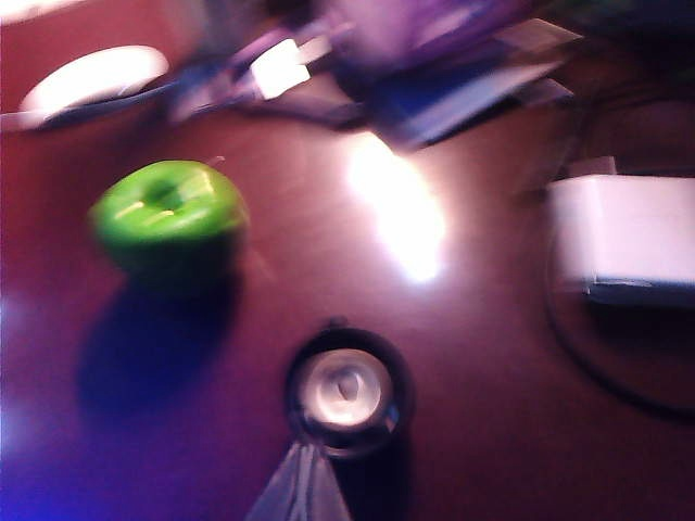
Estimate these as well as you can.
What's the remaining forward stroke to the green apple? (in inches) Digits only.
7.3
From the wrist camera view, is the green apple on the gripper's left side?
Yes.
